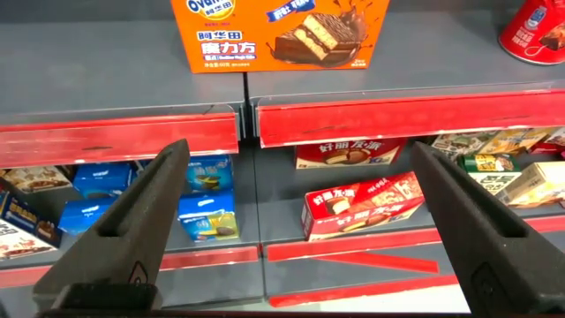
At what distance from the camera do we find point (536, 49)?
0.970ft

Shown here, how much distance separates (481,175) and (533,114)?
0.28 m

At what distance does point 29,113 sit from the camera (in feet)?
0.82

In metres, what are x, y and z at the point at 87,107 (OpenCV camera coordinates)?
(-0.175, -0.046, 0.257)

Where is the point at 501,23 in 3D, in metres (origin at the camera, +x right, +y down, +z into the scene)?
(0.266, -0.164, 0.347)

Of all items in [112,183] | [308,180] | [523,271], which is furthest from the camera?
[308,180]

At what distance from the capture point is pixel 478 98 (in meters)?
0.28

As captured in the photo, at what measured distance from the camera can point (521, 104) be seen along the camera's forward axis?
292 mm

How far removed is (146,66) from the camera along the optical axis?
284 mm

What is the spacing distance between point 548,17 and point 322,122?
0.777ft

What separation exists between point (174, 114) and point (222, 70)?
64 millimetres

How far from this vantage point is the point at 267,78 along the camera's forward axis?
0.931 ft

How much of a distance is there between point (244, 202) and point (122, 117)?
0.41m

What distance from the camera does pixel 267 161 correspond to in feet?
2.30

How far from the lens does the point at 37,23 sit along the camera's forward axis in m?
0.31

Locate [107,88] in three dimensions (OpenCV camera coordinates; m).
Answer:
(-0.164, -0.065, 0.268)

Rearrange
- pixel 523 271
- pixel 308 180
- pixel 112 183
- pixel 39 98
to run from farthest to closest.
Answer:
pixel 308 180, pixel 112 183, pixel 39 98, pixel 523 271

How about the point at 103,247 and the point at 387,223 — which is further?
the point at 387,223

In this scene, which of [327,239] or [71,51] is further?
[327,239]

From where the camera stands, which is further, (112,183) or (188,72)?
(112,183)

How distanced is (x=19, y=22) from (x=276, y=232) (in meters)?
0.51

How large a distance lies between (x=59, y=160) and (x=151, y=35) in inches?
6.08

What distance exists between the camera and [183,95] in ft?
0.88
